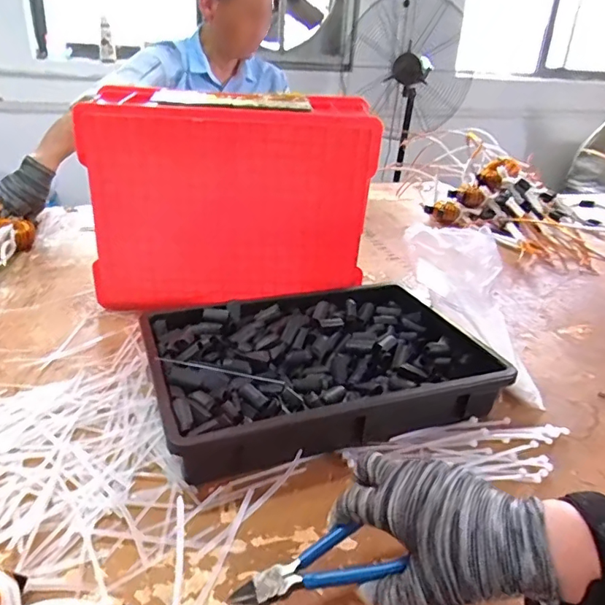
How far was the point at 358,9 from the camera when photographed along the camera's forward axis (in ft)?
8.281

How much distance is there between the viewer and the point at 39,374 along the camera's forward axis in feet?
1.930

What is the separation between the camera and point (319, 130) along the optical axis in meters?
0.645

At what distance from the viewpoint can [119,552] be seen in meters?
0.395

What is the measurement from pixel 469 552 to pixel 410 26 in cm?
238.5

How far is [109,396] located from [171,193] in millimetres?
279

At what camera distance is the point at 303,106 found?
691mm

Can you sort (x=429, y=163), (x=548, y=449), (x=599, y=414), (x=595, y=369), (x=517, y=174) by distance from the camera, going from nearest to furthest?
(x=548, y=449) → (x=599, y=414) → (x=595, y=369) → (x=517, y=174) → (x=429, y=163)

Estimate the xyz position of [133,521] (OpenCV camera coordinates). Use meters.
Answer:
(-0.138, 0.178, 0.413)

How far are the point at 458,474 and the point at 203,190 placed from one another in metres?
0.481

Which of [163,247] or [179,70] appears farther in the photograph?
[179,70]

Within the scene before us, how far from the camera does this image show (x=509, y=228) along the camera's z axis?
1064 mm

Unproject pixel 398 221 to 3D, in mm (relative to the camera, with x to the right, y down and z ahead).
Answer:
(231, -197, 1228)

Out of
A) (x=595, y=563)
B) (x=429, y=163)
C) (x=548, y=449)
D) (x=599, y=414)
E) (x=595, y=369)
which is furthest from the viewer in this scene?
(x=429, y=163)

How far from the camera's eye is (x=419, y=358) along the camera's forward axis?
584 mm

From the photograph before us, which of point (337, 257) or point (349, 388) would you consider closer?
point (349, 388)

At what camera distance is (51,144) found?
944 mm

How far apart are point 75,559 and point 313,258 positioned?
1.514 feet

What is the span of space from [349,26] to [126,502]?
270.6 cm

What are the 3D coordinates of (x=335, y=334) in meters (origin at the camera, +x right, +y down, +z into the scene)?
(0.040, 0.039, 0.619)

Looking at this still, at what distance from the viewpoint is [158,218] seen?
0.685 meters

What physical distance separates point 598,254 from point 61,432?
1.032 m

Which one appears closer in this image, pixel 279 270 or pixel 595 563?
pixel 595 563
